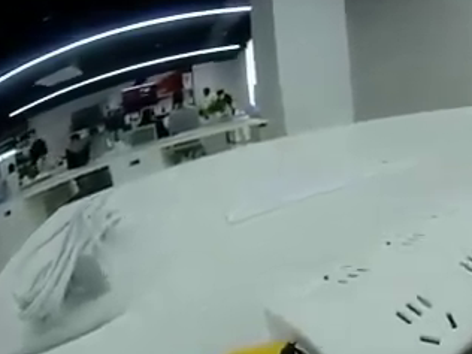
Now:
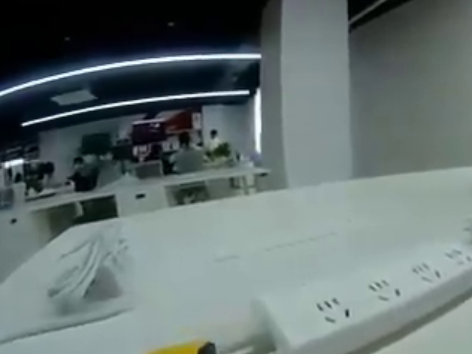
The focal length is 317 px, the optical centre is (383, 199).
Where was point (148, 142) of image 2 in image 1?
[140, 108]
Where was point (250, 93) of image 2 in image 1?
[241, 47]
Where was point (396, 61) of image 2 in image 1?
[394, 4]
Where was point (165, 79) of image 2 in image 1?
[152, 43]
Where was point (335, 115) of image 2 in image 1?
[333, 60]
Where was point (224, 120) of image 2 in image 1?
[216, 76]
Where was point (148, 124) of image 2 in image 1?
[138, 90]
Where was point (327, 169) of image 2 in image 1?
[328, 116]
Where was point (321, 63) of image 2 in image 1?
[316, 8]
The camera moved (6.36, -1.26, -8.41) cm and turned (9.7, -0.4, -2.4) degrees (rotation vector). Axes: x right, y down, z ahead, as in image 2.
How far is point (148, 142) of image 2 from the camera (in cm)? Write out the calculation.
Same point in image 1: (140, 108)
Lens distortion: too large to triangulate
Estimated depth ≈ 381.1 cm
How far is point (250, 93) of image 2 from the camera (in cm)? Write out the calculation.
Same point in image 1: (241, 47)
Lens distortion: too large to triangulate
Estimated depth ≈ 483.8 cm
